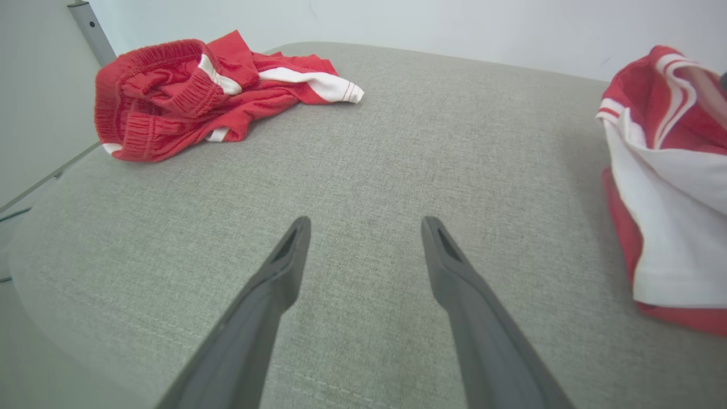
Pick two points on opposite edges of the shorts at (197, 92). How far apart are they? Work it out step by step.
Real size ≈ 22.7 cm
Edges: (94, 119), (326, 59)
Size in the image = √((326 − 94)² + (119 − 59)²) = 240 px
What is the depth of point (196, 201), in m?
0.195
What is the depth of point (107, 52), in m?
0.628
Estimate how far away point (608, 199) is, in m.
0.185
